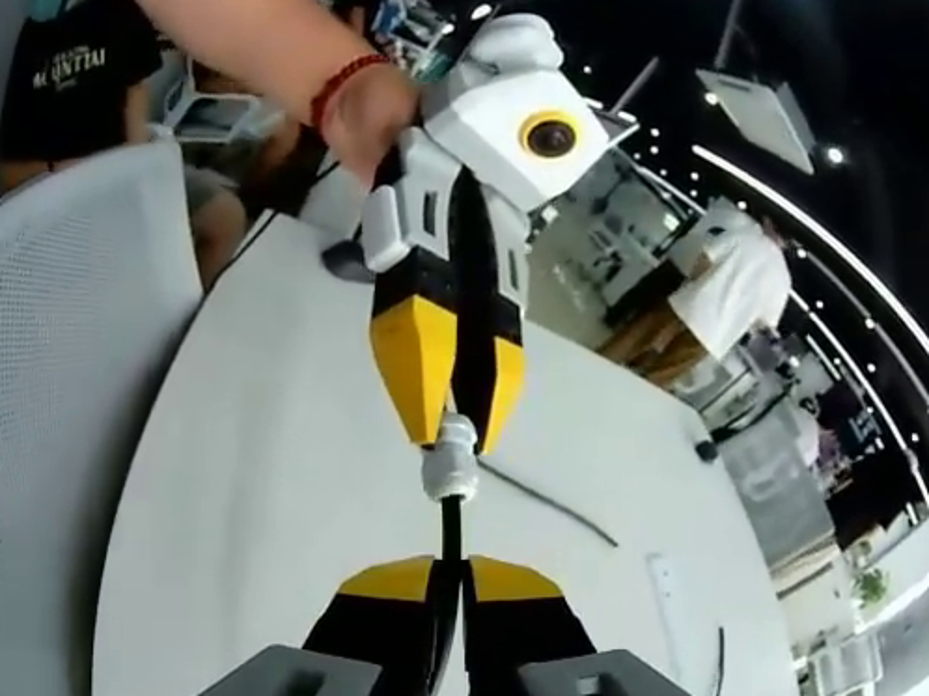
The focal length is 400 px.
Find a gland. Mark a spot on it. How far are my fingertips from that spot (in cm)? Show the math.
Where the fingertips would meet: at (449, 548), depth ≈ 12.5 cm
Gland: at (450, 459), depth ≈ 12.3 cm
Forward = object depth − fingertip depth = 12.3 − 12.5 = -0.2 cm
Right of the fingertips ≈ 0.0 cm
Down from the fingertips ≈ -3.3 cm
Straight-line distance = √(forward² + right² + down²) = √((-0.2)² + 0.0² + (-3.3)²) = 3.3 cm
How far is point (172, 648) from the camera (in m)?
0.146
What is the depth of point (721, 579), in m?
0.491
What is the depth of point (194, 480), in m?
0.228
